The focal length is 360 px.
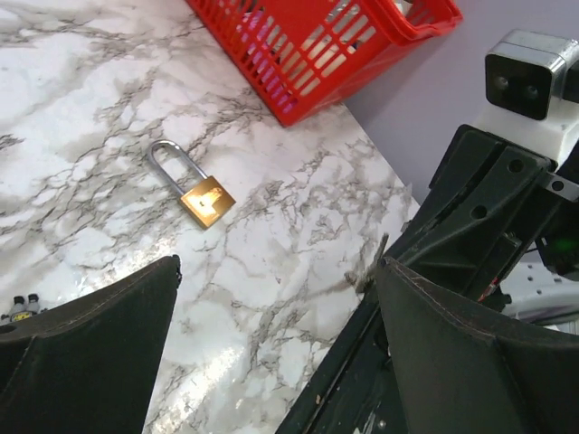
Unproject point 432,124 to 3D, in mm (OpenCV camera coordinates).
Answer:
(280, -193, 700)

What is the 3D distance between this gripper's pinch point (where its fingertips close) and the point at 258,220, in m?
0.315

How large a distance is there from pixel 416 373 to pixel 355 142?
0.623m

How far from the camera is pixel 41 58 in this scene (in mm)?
372

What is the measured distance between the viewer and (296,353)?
0.412 meters

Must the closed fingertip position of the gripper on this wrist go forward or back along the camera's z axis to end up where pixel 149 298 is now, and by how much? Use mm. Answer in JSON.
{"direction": "back", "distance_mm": 30}

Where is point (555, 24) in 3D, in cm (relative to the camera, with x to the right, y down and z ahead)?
(40.3, -30.1, 53.8)

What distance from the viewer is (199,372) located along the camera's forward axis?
13.30 inches

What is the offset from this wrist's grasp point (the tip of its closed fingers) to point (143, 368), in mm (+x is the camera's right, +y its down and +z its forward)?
(-42, 29, -35)

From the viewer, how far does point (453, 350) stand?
79mm

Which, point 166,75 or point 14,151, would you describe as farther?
point 166,75

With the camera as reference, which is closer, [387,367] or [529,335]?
[529,335]

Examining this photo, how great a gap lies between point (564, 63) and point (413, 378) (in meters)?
0.193

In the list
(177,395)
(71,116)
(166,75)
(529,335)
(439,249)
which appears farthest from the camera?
(166,75)

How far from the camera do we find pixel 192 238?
0.392 meters

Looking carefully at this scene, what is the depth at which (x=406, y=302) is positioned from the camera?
0.110 m

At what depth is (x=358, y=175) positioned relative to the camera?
2.124ft

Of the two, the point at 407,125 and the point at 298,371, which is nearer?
the point at 298,371

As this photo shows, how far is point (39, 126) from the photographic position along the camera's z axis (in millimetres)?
342

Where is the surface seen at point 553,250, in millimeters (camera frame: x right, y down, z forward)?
(226, 26, 303)

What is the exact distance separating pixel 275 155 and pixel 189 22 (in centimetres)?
24.8

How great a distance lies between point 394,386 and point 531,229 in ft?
1.105

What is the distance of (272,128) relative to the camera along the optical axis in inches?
21.80

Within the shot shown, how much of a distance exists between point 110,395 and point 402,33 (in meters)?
0.419

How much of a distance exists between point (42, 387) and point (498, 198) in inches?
8.78

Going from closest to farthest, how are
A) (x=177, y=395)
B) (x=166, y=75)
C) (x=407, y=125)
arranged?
(x=177, y=395)
(x=166, y=75)
(x=407, y=125)

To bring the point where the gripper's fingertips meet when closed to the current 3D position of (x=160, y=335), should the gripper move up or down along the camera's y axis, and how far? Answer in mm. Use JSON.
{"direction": "down", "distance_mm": 23}
